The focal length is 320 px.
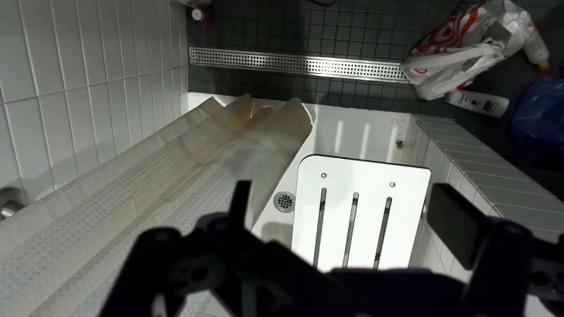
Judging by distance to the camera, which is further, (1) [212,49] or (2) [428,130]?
(1) [212,49]

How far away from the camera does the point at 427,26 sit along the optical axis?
112.4 centimetres

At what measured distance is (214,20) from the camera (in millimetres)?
1275

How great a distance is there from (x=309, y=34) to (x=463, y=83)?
55.8 centimetres

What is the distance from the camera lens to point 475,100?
114.5cm

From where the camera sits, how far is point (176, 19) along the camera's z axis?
4.042 ft

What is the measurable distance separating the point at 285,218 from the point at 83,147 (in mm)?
979

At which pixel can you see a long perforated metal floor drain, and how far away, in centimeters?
(299, 65), 126.1 centimeters

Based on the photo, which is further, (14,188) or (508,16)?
(508,16)

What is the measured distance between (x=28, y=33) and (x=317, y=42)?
0.878 m

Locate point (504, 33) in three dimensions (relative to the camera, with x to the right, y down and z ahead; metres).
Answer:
(0.547, -0.309, 0.798)

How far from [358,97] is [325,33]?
274mm

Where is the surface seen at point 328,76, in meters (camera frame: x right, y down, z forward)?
(0.181, -0.318, 1.257)

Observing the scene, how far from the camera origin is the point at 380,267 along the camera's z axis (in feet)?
3.217

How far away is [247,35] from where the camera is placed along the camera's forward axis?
4.154ft

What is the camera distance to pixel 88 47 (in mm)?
806

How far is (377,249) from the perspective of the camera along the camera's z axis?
37.95 inches

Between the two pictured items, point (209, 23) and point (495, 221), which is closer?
point (495, 221)

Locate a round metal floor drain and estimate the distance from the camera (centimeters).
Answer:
(285, 201), 155.7 centimeters

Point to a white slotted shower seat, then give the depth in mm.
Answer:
[367, 220], 934 mm
